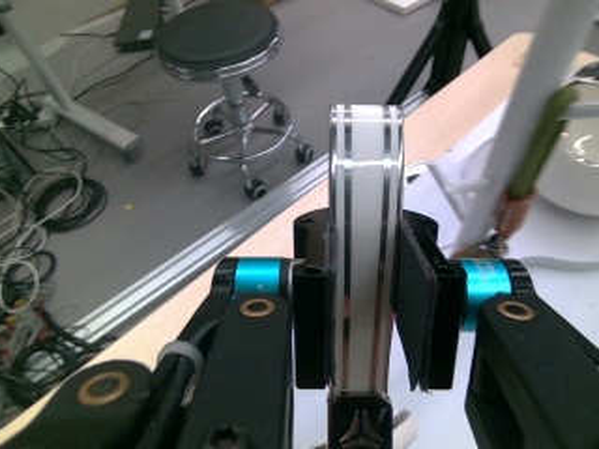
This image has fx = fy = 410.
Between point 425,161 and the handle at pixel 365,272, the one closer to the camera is the handle at pixel 365,272.
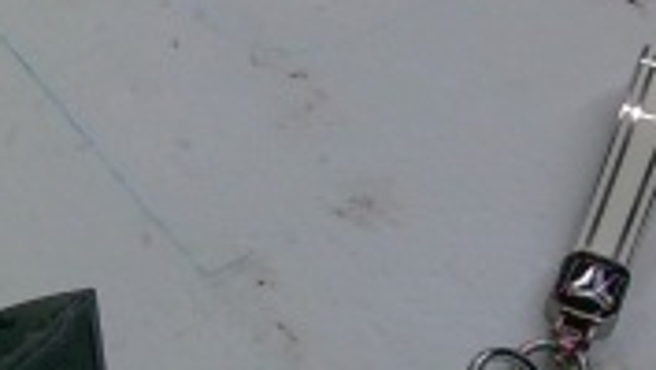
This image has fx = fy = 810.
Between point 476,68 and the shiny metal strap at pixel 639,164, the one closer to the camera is the shiny metal strap at pixel 639,164.
